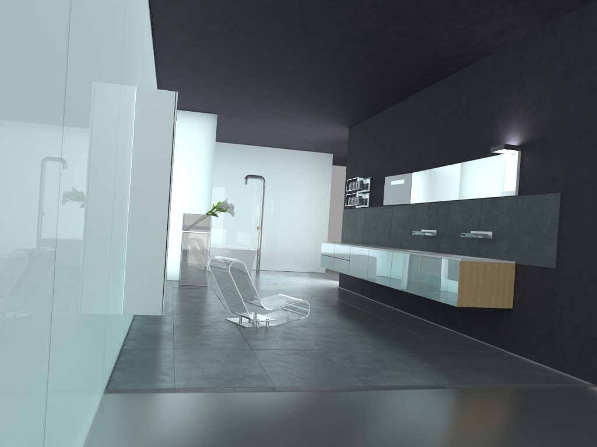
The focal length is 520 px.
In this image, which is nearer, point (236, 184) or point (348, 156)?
point (348, 156)

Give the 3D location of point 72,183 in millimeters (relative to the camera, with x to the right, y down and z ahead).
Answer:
(-936, -214, 2136)

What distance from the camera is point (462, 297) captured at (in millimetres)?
5932

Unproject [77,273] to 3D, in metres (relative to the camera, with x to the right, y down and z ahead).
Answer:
(-1.03, 0.18, 2.41)

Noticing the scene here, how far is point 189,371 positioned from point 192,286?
633 centimetres

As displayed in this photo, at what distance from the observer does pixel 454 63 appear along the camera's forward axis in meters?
7.29

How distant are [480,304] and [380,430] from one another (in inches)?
119

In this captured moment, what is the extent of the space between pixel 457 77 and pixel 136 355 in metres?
5.90

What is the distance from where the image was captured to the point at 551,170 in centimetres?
563

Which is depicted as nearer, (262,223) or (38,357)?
(38,357)

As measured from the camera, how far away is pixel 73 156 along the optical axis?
2124 mm

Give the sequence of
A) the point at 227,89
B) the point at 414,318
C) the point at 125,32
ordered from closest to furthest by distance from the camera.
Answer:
1. the point at 125,32
2. the point at 414,318
3. the point at 227,89

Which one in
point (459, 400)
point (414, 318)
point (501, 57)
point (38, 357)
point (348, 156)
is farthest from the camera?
point (348, 156)

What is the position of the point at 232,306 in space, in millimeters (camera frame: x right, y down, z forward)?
(-888, 964, 6939)

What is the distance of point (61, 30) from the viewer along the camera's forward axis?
5.85 ft

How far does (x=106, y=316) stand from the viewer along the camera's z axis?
3731mm

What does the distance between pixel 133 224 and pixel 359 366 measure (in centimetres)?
259

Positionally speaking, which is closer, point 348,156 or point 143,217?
point 143,217

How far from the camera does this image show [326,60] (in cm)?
754

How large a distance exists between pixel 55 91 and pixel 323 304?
7.73 m

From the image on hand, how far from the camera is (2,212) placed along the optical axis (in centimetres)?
128

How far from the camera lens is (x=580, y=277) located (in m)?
5.13

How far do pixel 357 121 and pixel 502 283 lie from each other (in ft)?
20.8
